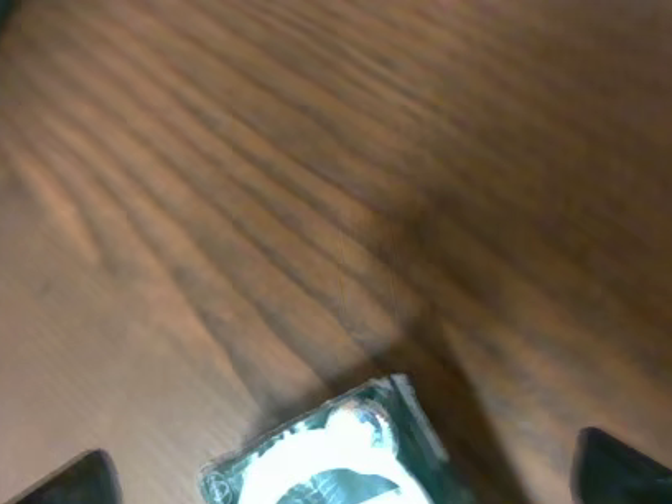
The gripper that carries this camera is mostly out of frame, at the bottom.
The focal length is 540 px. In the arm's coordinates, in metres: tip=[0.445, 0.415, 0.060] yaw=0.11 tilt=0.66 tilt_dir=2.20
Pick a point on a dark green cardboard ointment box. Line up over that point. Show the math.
Dark green cardboard ointment box: at (340, 499)
Spot straight below the gripper: (385, 458)
Gap right in the picture: about -0.011 m
Gap up in the picture: about -0.011 m
Picture right, in the arm's axes = (cos(yaw), sin(yaw)) = (cos(0.11), sin(0.11)) = (0.994, 0.110)
Picture up, in the arm's axes = (-sin(yaw), cos(yaw)) = (-0.110, 0.994)
Move = gap right * picture right + gap up * picture up = -0.011 * (0.994, 0.110) + (-0.011) * (-0.110, 0.994) = (-0.010, -0.012) m
New position = tip + move = (0.445, 0.415) + (-0.010, -0.012) = (0.435, 0.403) m
Distance to move = sqrt((-0.010)^2 + (-0.012)^2) = 0.016 m
Lined up to begin with (within 0.02 m)? 0.016 < 0.02, so yes
